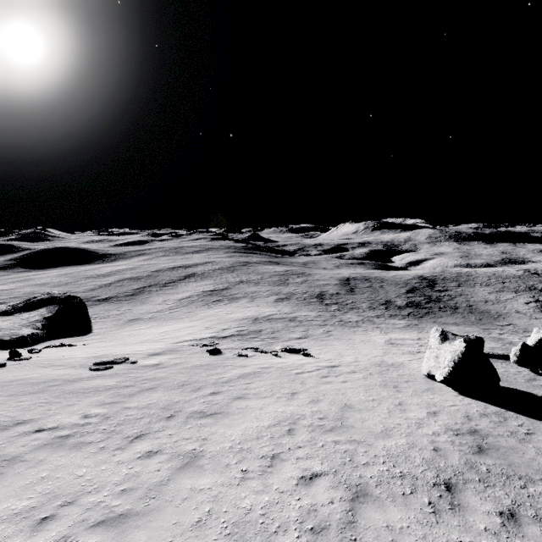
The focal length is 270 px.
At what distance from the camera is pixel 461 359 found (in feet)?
37.4

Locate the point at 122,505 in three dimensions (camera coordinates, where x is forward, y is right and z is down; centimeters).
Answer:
(557, -305, 481)

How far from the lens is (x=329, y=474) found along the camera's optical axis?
6574mm

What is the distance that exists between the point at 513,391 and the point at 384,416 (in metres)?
7.18

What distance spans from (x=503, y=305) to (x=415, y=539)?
2174 inches

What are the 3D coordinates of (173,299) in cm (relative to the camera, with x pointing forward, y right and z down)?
(5547, -2002, 581)

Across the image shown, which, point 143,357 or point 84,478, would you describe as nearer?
point 84,478

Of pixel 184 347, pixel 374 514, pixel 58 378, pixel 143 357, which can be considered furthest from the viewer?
pixel 184 347

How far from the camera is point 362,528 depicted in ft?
17.0

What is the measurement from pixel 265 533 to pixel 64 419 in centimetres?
775

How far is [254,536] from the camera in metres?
4.96

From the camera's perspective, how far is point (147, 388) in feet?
39.0

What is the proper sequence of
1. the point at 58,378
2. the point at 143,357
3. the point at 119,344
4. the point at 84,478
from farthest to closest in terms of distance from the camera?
the point at 119,344
the point at 143,357
the point at 58,378
the point at 84,478

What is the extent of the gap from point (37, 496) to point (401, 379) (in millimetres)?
13420

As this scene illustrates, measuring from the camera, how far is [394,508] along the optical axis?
5.63m

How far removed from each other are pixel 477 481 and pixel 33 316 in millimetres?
46615

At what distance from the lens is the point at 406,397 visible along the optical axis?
35.9ft

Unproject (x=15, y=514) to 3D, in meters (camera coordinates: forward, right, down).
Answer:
(5.27, -4.96, 4.73)

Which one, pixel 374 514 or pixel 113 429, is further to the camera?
pixel 113 429

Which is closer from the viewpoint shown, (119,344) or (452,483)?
(452,483)

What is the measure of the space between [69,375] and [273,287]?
4664 cm

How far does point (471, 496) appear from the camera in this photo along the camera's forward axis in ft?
19.8

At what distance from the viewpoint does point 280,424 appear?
8.75 m
